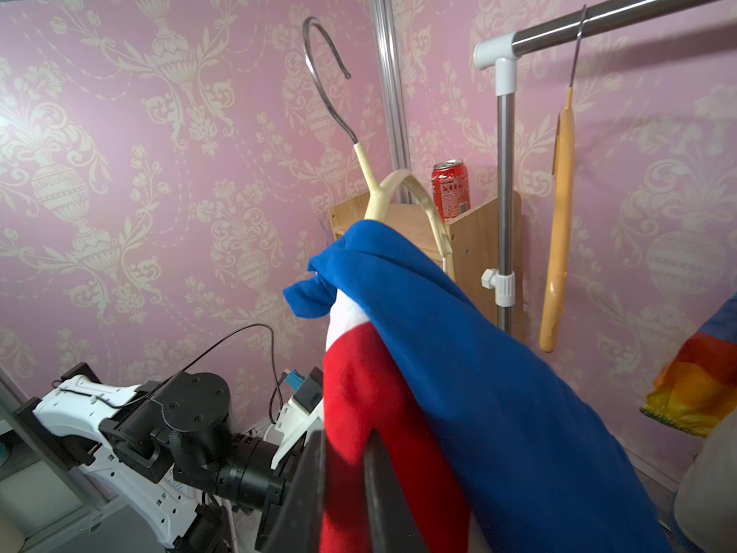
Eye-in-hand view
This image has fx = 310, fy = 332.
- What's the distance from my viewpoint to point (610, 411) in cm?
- Approximately 68.1 centimeters
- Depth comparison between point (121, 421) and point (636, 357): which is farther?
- Point (636, 357)
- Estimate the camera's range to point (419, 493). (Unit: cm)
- Approximately 8.8 centimeters
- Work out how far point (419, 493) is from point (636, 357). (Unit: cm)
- Approximately 68.4 centimeters
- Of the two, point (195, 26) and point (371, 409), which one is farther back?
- Point (195, 26)
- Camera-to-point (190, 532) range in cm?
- Approximately 50.8 centimeters
